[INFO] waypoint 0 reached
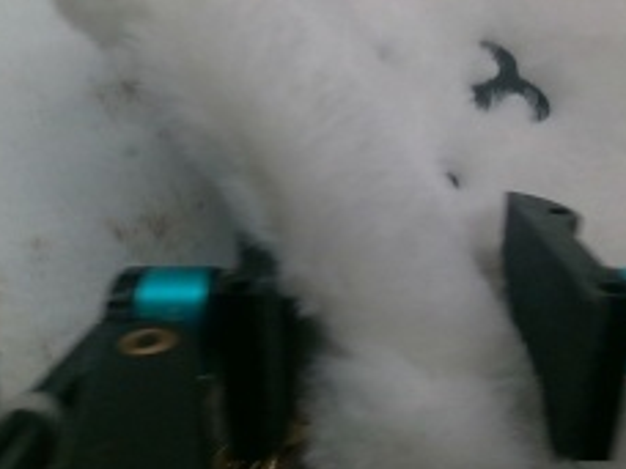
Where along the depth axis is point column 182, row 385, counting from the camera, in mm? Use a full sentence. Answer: Seen from the camera, point column 182, row 385 lies at a depth of 64 mm.
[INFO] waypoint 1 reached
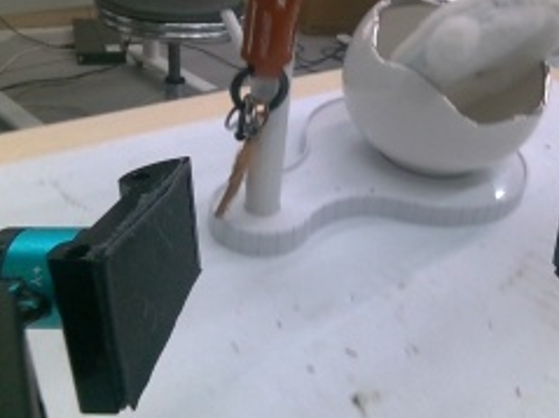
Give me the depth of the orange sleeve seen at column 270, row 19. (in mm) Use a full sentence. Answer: The camera is separated from the orange sleeve seen at column 270, row 19 by 205 mm.
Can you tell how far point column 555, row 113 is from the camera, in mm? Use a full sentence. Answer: The estimated depth of point column 555, row 113 from the camera is 492 mm.
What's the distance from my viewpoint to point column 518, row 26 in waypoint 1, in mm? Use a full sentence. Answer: The camera depth at point column 518, row 26 in waypoint 1 is 258 mm.
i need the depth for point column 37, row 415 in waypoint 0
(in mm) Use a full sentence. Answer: Along the camera's viewing axis, point column 37, row 415 in waypoint 0 is 65 mm out.
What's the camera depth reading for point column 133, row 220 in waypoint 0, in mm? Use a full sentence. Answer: The camera sees point column 133, row 220 in waypoint 0 at a depth of 123 mm.
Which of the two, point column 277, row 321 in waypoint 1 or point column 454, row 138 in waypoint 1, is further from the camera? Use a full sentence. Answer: Looking at point column 277, row 321 in waypoint 1 and point column 454, row 138 in waypoint 1, the one further back is point column 454, row 138 in waypoint 1.
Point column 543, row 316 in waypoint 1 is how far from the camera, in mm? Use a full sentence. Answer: The range from the camera to point column 543, row 316 in waypoint 1 is 258 mm.
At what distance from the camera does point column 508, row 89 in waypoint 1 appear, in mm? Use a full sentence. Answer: The depth of point column 508, row 89 in waypoint 1 is 334 mm.
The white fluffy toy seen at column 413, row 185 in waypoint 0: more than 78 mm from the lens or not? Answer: Yes
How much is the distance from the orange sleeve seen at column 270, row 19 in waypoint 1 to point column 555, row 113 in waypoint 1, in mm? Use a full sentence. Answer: The segment joining the orange sleeve seen at column 270, row 19 in waypoint 1 and point column 555, row 113 in waypoint 1 has a length of 407 mm.
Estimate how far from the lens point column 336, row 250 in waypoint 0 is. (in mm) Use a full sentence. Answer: Point column 336, row 250 in waypoint 0 lies at roughly 94 mm from the camera.
